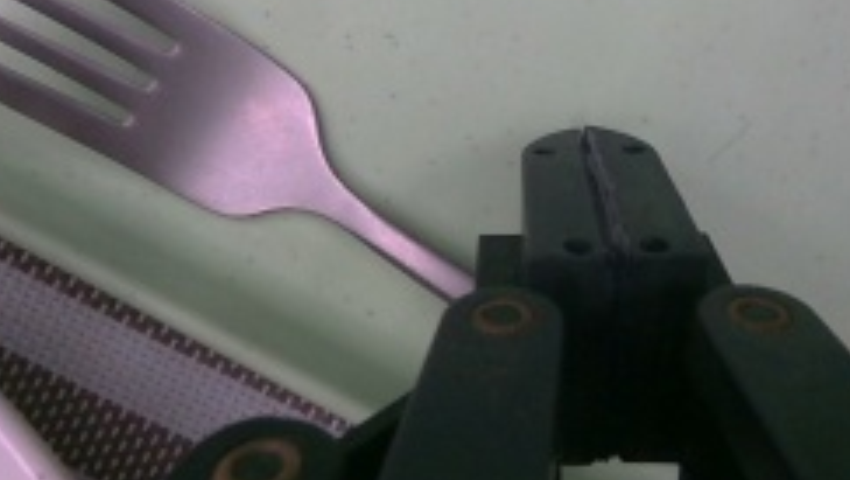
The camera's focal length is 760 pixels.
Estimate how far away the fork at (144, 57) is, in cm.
10.6
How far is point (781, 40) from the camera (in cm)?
11.4
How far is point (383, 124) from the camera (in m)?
0.11
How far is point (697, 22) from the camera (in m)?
0.11
